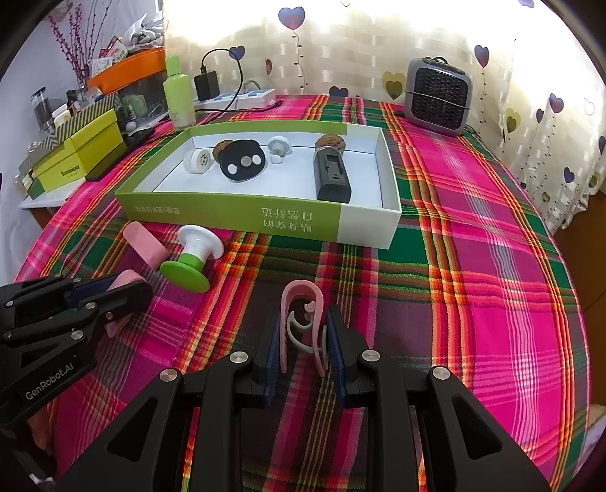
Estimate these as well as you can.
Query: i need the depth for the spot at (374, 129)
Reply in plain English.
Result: Looks like 217 mm.
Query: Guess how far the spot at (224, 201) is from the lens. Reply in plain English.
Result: The spot at (224, 201) sits about 147 mm away.
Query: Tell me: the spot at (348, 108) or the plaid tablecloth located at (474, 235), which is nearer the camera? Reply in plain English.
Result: The plaid tablecloth located at (474, 235), it seems.
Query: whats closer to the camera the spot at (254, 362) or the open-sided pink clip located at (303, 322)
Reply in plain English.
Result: The spot at (254, 362) is closer to the camera.
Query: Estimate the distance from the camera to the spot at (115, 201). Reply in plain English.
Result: It's 219 mm away.
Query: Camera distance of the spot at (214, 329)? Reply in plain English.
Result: The depth is 124 mm.
